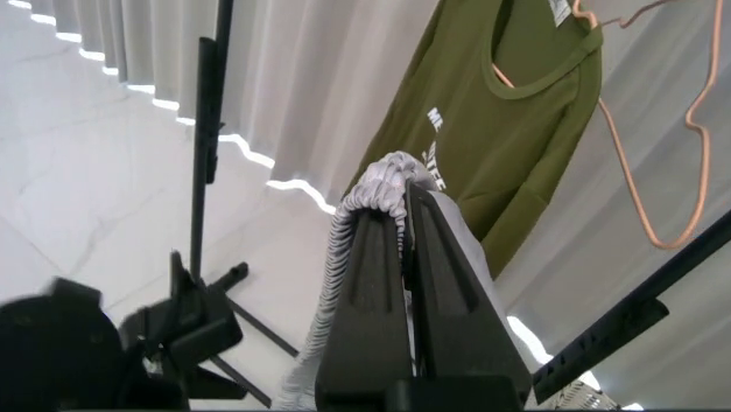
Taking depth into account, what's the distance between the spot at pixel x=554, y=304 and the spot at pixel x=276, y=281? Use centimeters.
89.1cm

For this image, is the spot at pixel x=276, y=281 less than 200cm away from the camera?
yep

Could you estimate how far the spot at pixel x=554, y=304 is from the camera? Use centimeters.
120.2cm

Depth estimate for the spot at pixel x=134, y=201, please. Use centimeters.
125.1cm

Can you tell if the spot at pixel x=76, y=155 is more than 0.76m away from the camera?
yep

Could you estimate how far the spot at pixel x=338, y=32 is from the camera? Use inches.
46.8in

